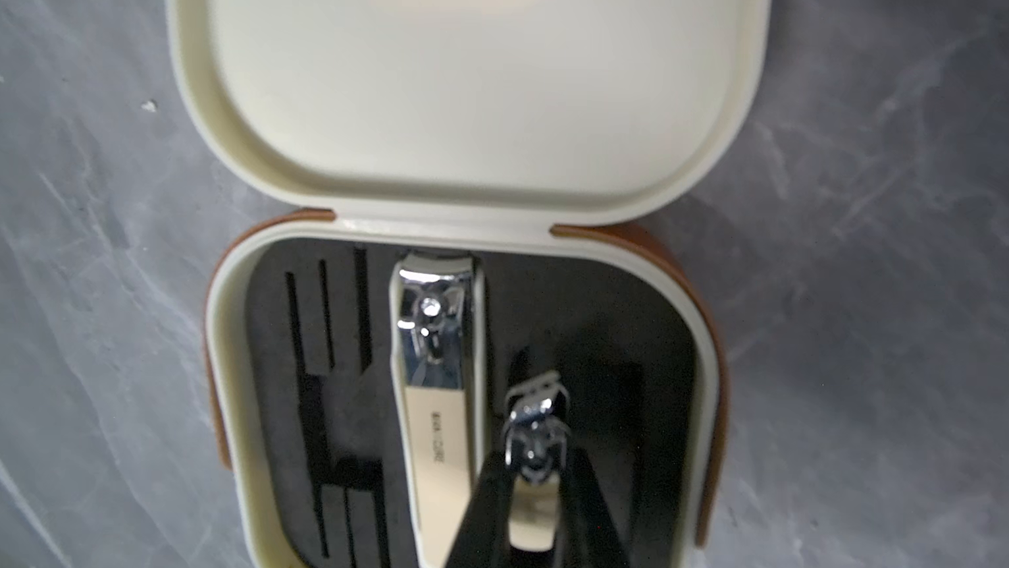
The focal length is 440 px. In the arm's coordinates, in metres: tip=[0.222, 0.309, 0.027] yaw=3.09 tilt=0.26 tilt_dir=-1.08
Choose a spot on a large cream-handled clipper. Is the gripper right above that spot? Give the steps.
Large cream-handled clipper: at (435, 386)
Spot straight below the gripper: (515, 480)
Gap right in the image ≈ -0.017 m
Gap up in the image ≈ 0.018 m
Image right, in the arm's axes = (cos(yaw), sin(yaw)) = (cos(3.09), sin(3.09)) = (-0.999, 0.052)
Image up, in the arm's axes = (-sin(yaw), cos(yaw)) = (-0.052, -0.999)
Move = gap right × image right + gap up × image up = -0.017 × (-0.999, 0.052) + 0.018 × (-0.052, -0.999) = (0.016, -0.019) m
Target = tip + move = (0.222, 0.309) + (0.016, -0.019) = (0.238, 0.290) m
Distance to move = √(0.016² + (-0.019)²) = 0.025 m
Lined up (within 0.02 m)? 0.025 ≥ 0.02, so no
